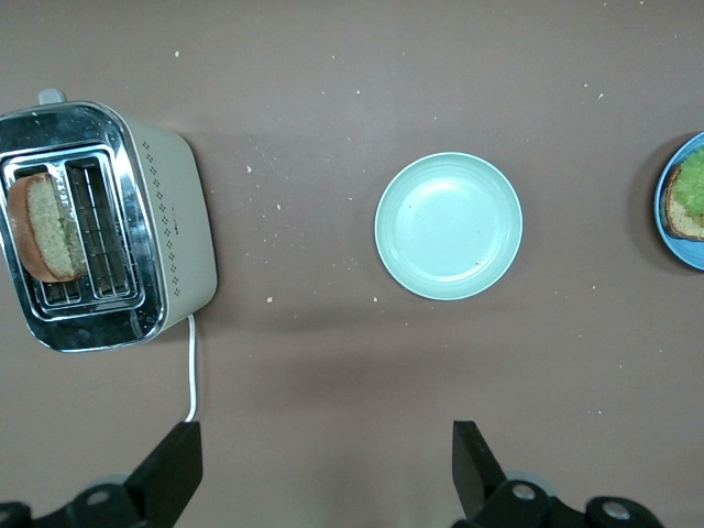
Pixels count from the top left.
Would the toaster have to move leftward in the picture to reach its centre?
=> No.
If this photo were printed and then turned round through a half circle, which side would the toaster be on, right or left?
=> Right.
